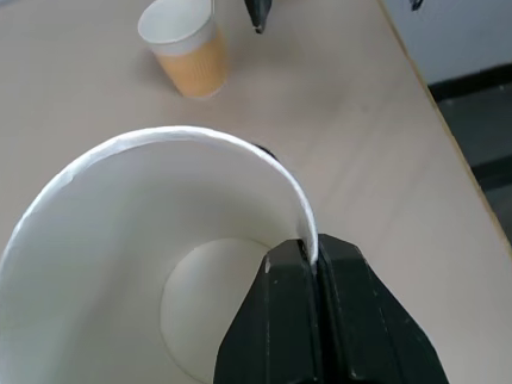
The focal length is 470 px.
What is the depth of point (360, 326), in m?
0.067
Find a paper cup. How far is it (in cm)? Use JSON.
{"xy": [178, 26], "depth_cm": 40.8}
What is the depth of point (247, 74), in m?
0.438
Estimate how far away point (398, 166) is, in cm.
36.8
